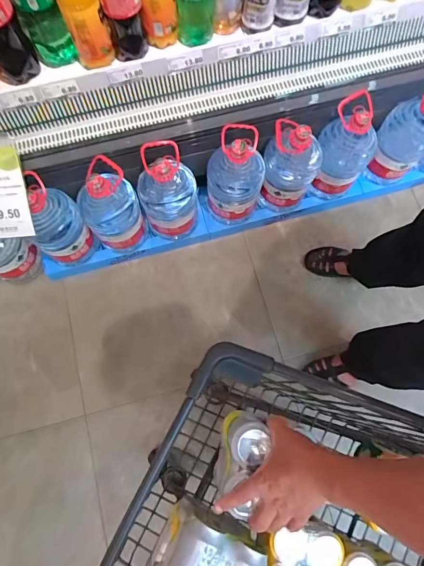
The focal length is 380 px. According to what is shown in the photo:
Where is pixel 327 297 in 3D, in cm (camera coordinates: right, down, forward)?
(35.3, 4.5, 115.5)

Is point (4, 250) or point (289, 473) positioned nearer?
point (289, 473)

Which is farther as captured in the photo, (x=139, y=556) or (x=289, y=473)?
(x=139, y=556)

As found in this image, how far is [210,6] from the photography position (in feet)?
2.755

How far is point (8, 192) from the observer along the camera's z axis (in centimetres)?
84.6

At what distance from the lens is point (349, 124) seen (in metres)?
0.906

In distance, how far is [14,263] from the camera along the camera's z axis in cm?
104.2

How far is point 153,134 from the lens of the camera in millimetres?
919

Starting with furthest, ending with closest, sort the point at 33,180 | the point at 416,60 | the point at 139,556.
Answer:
the point at 416,60
the point at 33,180
the point at 139,556

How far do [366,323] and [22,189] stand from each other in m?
0.985

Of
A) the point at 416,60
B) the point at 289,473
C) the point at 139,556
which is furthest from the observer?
the point at 416,60

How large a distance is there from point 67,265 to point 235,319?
20.58 inches

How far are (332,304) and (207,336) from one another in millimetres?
393

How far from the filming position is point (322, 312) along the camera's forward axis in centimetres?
113.5

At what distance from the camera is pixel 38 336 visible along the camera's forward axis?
1.051m

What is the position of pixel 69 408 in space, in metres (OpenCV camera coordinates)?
(-0.398, 0.348, 1.049)

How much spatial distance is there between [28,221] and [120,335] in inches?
15.87

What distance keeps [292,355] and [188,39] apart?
0.860 metres

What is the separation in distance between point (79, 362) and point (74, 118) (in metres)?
0.646

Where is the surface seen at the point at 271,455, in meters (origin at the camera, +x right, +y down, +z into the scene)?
(0.079, 0.227, 0.497)

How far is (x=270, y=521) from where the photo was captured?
495mm

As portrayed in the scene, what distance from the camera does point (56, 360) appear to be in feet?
3.453
